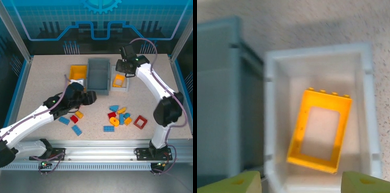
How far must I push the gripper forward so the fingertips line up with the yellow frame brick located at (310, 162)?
Approximately 5.3 inches.
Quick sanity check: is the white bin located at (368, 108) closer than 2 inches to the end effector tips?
Nope
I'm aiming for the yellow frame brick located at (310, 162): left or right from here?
It's right for the yellow frame brick located at (310, 162).
